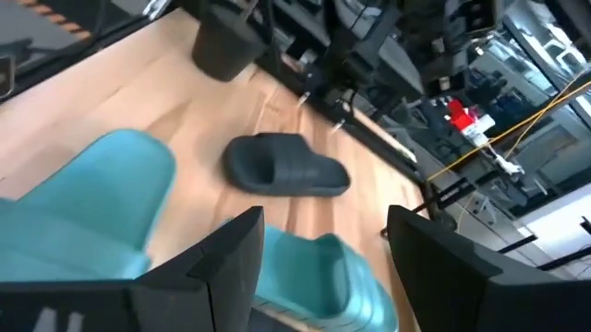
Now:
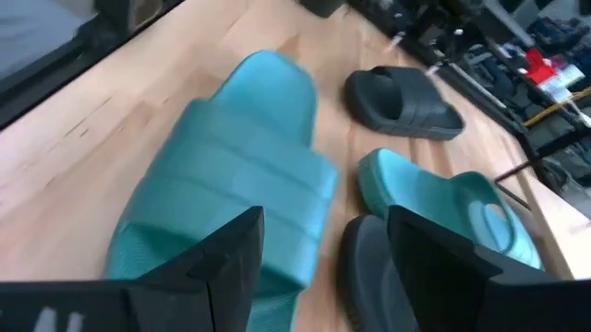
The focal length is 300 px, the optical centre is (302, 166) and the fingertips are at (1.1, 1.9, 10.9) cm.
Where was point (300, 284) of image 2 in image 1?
out of view
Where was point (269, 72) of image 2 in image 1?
[124, 150]
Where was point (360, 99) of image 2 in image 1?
[234, 166]
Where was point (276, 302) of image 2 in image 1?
out of view
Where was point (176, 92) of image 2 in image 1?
[17, 170]
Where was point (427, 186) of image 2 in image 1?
[285, 250]
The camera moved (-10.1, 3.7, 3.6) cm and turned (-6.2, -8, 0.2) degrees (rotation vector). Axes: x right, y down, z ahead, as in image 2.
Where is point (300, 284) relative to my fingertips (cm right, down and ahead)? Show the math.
Match in image 1: out of view, so can't triangulate
Depth by eye: about 14.7 cm
Right of the camera = (x - centre x) * depth / focal length = (300 - 302) * 14.7 / 300 = -0.1 cm
Down from the camera = (y - centre y) * depth / focal length = (284 - 166) * 14.7 / 300 = 5.8 cm
Offset = (right, down, depth) - fingertips = (-0.1, 5.8, 14.7) - (1.1, 1.9, 10.9) = (-1.2, 3.9, 3.8) cm
Between the fingers? no
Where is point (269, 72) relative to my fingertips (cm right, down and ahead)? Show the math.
Match in image 1: (124, 150)
Lens distortion: small
Without the rotation = (124, 150) rotated by (6.2, 8, -0.2) degrees = (175, 120)
Disparity in x = 175 - 269 = -94 px
Pixels from centre = 175 - 302 = -127 px
Depth = (focal length * move right - pixels from centre * move ahead) / disparity = (300 * (-10.1) - (-127) * 3.6) / (-94) = (-3030 - (-457.2)) / (-94) = -2572.8 / (-94) = 27.4 cm
Right of the camera = (x - centre x) * depth / focal length = (269 - 302) * 27.4 / 300 = -3.0 cm
Down from the camera = (y - centre y) * depth / focal length = (72 - 166) * 27.4 / 300 = -8.6 cm
Offset = (right, down, depth) - fingertips = (-3.0, -8.6, 27.4) - (1.1, 1.9, 10.9) = (-4.1, -10.5, 16.5) cm
Between the fingers? no
